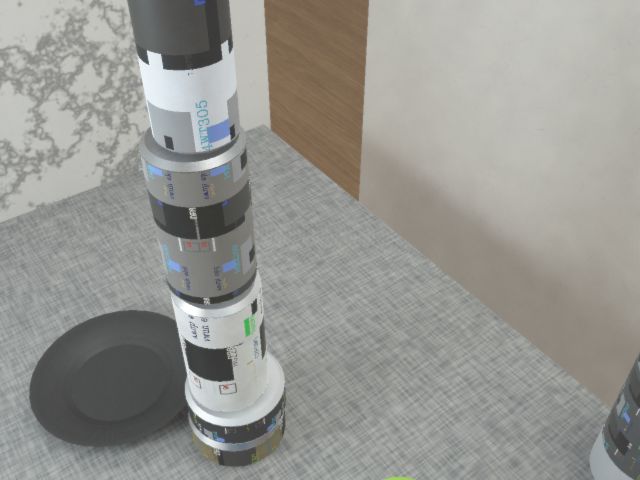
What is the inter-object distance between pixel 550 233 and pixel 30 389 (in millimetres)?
654

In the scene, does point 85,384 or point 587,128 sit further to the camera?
point 587,128

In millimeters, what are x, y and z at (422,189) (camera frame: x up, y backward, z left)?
(82, -1105, -166)

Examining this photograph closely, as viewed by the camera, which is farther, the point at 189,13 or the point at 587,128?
the point at 587,128

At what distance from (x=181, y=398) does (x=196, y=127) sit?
1.076 ft

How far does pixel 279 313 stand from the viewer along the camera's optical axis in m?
0.732

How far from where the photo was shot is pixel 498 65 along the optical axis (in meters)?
0.868

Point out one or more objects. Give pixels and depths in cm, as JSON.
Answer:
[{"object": "plate", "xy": [110, 379], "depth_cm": 66.2}]

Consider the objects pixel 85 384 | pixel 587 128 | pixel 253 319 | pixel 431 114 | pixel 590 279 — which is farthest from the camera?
pixel 431 114

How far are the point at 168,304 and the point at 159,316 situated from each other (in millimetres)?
37

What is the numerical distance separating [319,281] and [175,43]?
1.465 ft

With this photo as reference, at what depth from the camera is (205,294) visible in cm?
46.8

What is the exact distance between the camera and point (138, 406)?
2.098 ft

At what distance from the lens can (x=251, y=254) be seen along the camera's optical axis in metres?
0.474

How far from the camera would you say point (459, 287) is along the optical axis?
0.761m

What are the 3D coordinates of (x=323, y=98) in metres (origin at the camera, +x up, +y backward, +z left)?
(0.547, -2.646, -0.014)

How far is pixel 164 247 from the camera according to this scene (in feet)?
1.486

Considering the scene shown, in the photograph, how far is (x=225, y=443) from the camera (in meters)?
0.571
